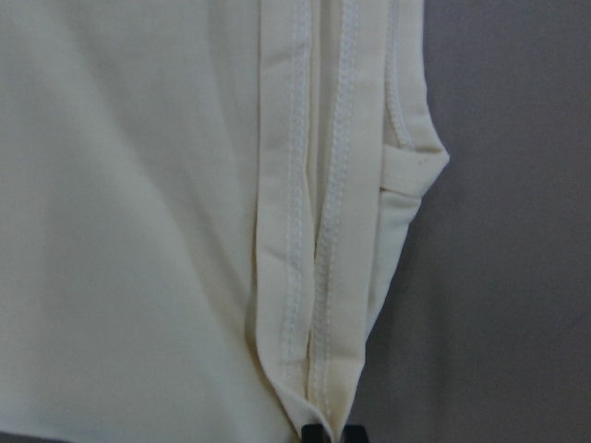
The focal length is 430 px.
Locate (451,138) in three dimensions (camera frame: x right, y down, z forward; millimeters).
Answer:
(64, -34, 177)

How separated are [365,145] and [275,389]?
0.104 meters

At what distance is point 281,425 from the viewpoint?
0.174 metres

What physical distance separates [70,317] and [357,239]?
11.7cm

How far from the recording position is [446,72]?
0.176 m

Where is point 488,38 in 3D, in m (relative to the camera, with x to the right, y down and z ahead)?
(0.079, -0.075, 0.176)

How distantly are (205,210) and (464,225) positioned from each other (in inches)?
4.18

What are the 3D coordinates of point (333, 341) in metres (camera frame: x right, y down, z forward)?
(0.015, 0.048, 0.170)

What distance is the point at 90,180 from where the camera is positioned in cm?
16.7

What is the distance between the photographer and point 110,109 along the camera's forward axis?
6.60 inches

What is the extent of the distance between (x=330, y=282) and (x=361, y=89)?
80mm

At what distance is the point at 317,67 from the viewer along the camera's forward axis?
0.173 metres

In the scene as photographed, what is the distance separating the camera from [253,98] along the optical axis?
17.2 centimetres

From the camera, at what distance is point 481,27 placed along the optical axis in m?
0.176

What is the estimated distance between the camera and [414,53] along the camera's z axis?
17.7 centimetres

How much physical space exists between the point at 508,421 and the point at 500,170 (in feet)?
0.345

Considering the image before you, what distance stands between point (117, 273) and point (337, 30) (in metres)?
0.131

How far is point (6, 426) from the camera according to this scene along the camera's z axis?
167 millimetres
